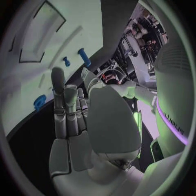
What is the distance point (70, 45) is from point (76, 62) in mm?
91

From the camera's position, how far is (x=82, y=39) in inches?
4.17

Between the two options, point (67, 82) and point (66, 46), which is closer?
point (66, 46)

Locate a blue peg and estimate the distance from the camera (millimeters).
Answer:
(84, 56), 138 millimeters

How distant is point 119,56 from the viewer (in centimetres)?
51.1

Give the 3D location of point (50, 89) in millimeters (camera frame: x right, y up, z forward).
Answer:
(-201, 29, 188)

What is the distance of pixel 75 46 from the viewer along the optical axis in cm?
11.1

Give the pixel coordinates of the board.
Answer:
(40, 78)

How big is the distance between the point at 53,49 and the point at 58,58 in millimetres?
29

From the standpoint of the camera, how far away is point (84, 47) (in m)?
0.141

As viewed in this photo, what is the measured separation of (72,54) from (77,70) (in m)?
0.151

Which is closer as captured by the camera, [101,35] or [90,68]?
[101,35]

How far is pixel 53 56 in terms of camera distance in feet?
0.286

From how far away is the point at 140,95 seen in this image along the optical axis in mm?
375

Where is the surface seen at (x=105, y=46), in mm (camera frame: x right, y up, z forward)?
(47, 211, 235)

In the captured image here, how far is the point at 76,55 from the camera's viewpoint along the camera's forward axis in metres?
0.144

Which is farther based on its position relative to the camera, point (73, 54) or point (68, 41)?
point (73, 54)

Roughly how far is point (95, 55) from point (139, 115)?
0.600m

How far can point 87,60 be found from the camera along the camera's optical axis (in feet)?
0.466
